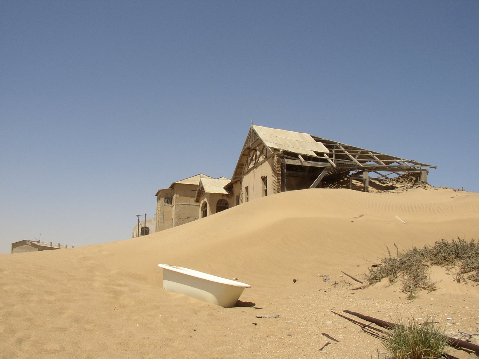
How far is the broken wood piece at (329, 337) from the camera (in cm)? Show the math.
Edges: (321, 332), (338, 341)
Actual size ~ 24.7 cm
Size in pixels = sqrt((338 - 321)**2 + (341 - 332)**2) = 19 px
Focal length ~ 350 px
Depth = focal length * actual size / size in pixels = 350 * 24.7 / 19 = 455.0 cm
